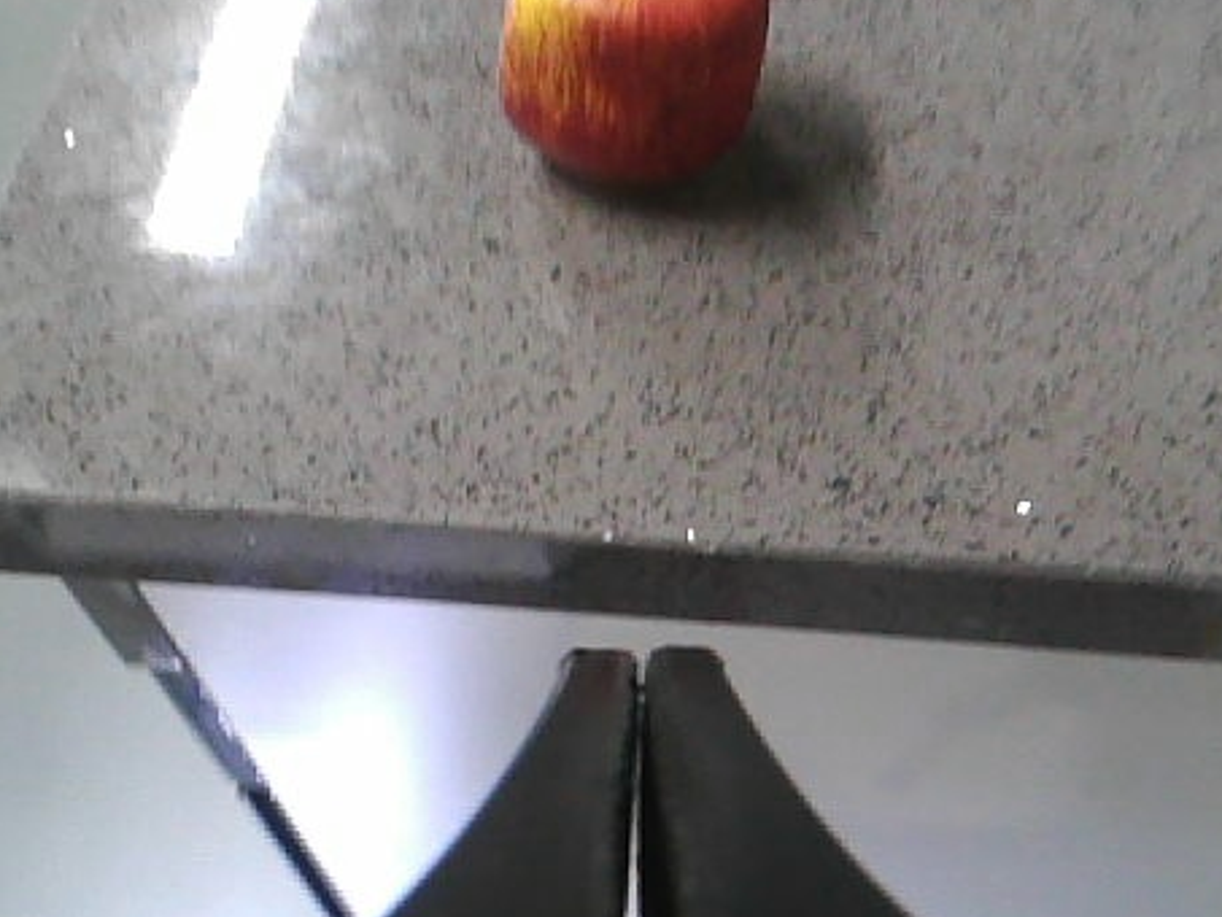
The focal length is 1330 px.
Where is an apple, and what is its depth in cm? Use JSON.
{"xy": [635, 22], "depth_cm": 29.2}
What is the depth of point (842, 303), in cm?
31.7
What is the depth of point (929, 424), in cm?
29.8
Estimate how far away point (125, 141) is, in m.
0.345
